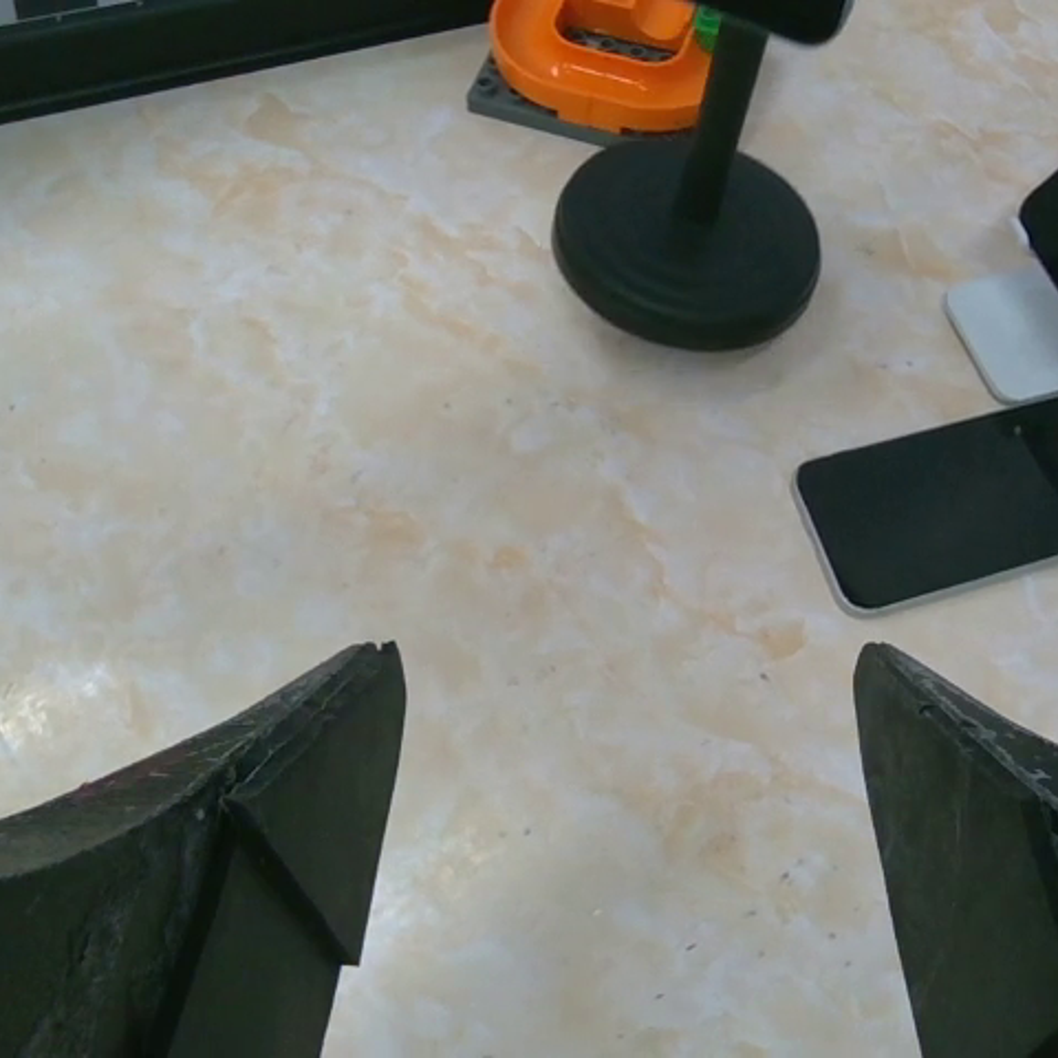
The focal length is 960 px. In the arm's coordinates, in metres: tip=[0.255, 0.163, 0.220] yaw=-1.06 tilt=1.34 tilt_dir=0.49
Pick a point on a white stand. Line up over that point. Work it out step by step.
White stand: pixel (1041, 358)
Spot straight below the gripper: (578, 859)
Offset right in the picture ~ 0.200 m
Offset up in the picture ~ 0.218 m
Picture right, in the arm's axes = (cos(yaw), sin(yaw)) = (cos(-1.06), sin(-1.06)) = (0.489, -0.872)
Picture up, in the arm's axes = (-sin(yaw), cos(yaw)) = (0.872, 0.489)
Move = offset right * picture right + offset up * picture up = 0.200 * (0.489, -0.872) + 0.218 * (0.872, 0.489) = (0.288, -0.068) m
Goal = tip + move = (0.255, 0.163) + (0.288, -0.068) = (0.543, 0.095) m
Length of the move = sqrt(0.288**2 + (-0.068)**2) = 0.296 m
Lined up before moving (within 0.02 m)? 0.296 >= 0.02, so no
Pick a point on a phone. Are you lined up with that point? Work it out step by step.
Phone: pixel (948, 505)
Spot straight below the gripper: (578, 859)
Offset right in the picture ~ 0.147 m
Offset up in the picture ~ 0.141 m
Picture right, in the arm's axes = (cos(yaw), sin(yaw)) = (cos(-1.06), sin(-1.06)) = (0.489, -0.872)
Picture up, in the arm's axes = (-sin(yaw), cos(yaw)) = (0.872, 0.489)
Move = offset right * picture right + offset up * picture up = 0.147 * (0.489, -0.872) + 0.141 * (0.872, 0.489) = (0.195, -0.059) m
Goal = tip + move = (0.255, 0.163) + (0.195, -0.059) = (0.450, 0.104) m
Length of the move = sqrt(0.195**2 + (-0.059)**2) = 0.204 m
Lined up (within 0.02 m)? 0.204 >= 0.02, so no
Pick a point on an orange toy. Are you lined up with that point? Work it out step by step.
Orange toy: pixel (618, 93)
Spot straight below the gripper: (578, 859)
Offset right in the picture ~ 0.004 m
Offset up in the picture ~ 0.345 m
Picture right, in the arm's axes = (cos(yaw), sin(yaw)) = (cos(-1.06), sin(-1.06)) = (0.489, -0.872)
Picture up, in the arm's axes = (-sin(yaw), cos(yaw)) = (0.872, 0.489)
Move = offset right * picture right + offset up * picture up = 0.004 * (0.489, -0.872) + 0.345 * (0.872, 0.489) = (0.303, 0.165) m
Goal = tip + move = (0.255, 0.163) + (0.303, 0.165) = (0.558, 0.328) m
Length of the move = sqrt(0.303**2 + 0.165**2) = 0.345 m
Lined up (within 0.02 m)? 0.345 >= 0.02, so no
